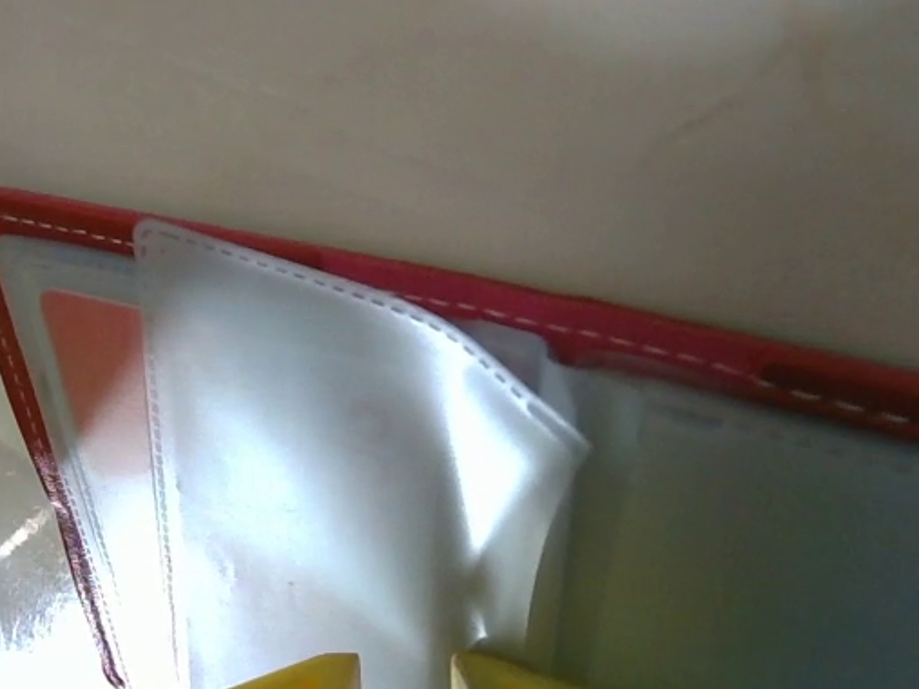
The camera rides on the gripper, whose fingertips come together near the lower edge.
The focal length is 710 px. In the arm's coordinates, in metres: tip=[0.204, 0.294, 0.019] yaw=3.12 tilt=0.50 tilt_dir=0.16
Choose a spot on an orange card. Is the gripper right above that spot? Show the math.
Orange card: at (93, 352)
Where the gripper would land: (417, 677)
Error right in the image ≈ -0.052 m
Error up in the image ≈ 0.036 m
Image right, in the arm's axes = (cos(yaw), sin(yaw)) = (cos(3.12), sin(3.12)) = (-1.000, 0.022)
Image up, in the arm's axes = (-sin(yaw), cos(yaw)) = (-0.022, -1.000)
Move = error right × image right + error up × image up = -0.052 × (-1.000, 0.022) + 0.036 × (-0.022, -1.000) = (0.051, -0.037) m
New position = tip + move = (0.204, 0.294) + (0.051, -0.037) = (0.255, 0.257) m
Length of the move = √(0.051² + (-0.037)²) = 0.063 m
Lined up (within 0.02 m)? 0.063 ≥ 0.02, so no
